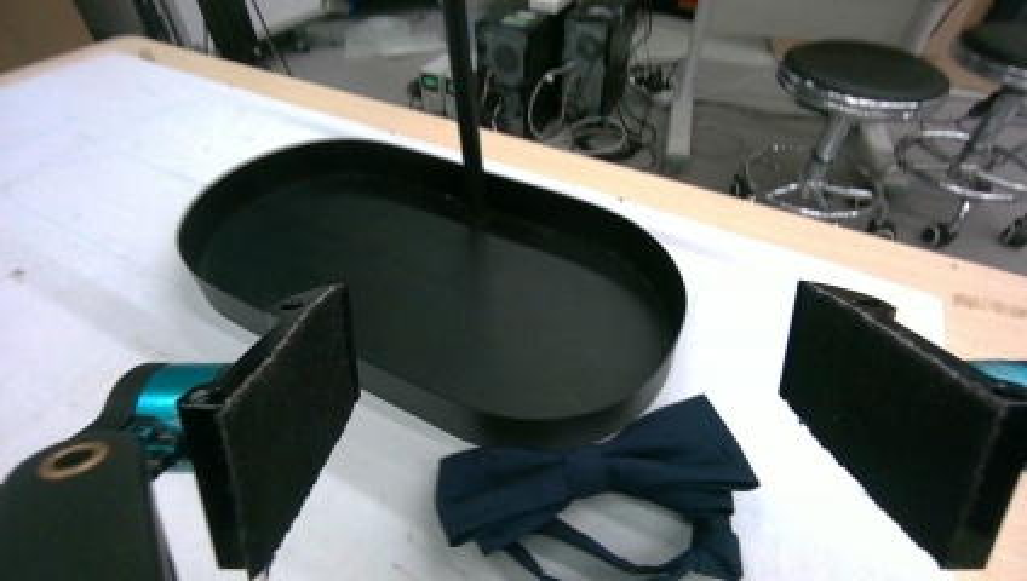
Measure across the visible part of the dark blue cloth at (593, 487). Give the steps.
Physical size: about 11.7 cm
Endpoints: (437, 487), (754, 487)
Size in pixels = 754 - 437 = 317 px
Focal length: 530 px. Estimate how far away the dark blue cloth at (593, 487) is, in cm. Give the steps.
Distance = focal length * physical size / size in pixels = 530 * 11.7 / 317 = 19.6 cm
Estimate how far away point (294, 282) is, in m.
0.31
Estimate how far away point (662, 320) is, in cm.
28.4
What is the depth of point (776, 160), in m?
1.53
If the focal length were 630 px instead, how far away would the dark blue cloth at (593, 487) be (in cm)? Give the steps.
Distance = focal length * physical size / size in pixels = 630 * 11.7 / 317 = 23.3 cm
